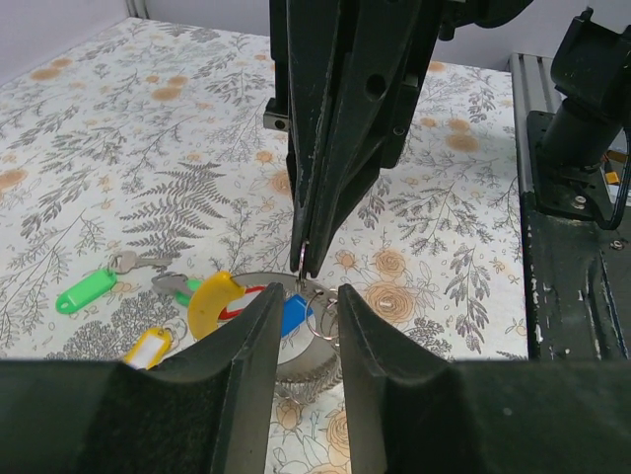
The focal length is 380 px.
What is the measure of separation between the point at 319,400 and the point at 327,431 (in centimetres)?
2.0

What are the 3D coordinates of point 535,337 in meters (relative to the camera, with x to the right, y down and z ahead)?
(0.166, 0.073, 0.290)

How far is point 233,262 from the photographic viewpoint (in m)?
0.334

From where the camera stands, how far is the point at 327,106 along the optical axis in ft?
0.491

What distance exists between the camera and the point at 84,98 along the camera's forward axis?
520 millimetres

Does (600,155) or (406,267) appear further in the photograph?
(600,155)

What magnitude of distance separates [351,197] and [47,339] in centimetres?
25.1

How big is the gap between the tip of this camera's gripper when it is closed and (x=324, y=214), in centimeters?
3.1

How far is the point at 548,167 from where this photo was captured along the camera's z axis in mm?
418

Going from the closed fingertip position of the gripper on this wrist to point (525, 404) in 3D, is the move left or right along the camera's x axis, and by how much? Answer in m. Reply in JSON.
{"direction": "right", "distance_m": 0.022}

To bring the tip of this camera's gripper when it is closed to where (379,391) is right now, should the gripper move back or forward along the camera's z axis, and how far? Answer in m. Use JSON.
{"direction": "back", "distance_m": 0.095}

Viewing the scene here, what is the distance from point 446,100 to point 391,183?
212 mm

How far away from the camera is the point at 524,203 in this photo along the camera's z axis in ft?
1.293

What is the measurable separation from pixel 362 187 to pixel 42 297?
0.904ft

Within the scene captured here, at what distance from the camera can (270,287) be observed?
0.137 m

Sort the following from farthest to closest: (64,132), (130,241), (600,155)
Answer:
1. (64,132)
2. (600,155)
3. (130,241)

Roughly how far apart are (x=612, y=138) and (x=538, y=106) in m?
0.163

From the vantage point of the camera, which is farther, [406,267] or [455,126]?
[455,126]

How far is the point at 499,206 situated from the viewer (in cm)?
38.9

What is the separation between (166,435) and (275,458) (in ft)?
0.716

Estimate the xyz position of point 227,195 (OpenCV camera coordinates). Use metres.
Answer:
(-0.092, -0.048, 0.392)

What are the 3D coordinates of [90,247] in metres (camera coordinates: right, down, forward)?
(-0.204, 0.005, 0.341)

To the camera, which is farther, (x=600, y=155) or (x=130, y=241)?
(x=600, y=155)

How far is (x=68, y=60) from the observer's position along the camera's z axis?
59.7 centimetres

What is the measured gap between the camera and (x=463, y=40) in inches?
25.83

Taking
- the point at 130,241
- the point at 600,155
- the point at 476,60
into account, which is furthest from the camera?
the point at 476,60

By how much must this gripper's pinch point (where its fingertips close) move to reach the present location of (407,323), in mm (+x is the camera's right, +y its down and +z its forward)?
(73, 44, 148)
